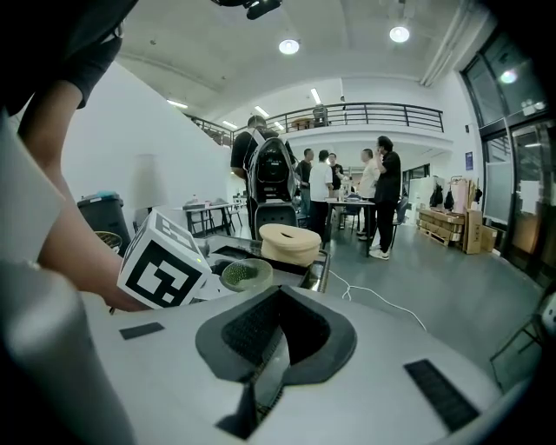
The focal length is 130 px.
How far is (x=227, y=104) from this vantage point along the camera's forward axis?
452.7 cm

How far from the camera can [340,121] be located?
3257 millimetres

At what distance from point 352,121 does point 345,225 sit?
3194mm

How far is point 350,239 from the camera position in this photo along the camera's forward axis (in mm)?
2239

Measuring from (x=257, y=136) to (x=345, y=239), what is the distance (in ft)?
7.138

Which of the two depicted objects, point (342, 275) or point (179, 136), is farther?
point (179, 136)

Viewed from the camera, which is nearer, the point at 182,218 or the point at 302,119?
the point at 182,218

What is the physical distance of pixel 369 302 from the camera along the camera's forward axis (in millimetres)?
889

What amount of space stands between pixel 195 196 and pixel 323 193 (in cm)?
185.8

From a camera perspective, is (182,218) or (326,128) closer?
(182,218)

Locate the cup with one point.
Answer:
(244,275)

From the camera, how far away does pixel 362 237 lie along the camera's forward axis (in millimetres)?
2137

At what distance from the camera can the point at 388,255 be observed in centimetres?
145.8

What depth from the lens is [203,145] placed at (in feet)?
8.275

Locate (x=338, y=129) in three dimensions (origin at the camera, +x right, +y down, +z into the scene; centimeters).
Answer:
(165.5, -255.8, 304.8)

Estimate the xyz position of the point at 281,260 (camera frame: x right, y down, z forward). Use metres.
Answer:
(0.006, 0.112, 0.373)

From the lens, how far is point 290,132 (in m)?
3.651

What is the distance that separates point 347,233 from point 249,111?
24.032 feet
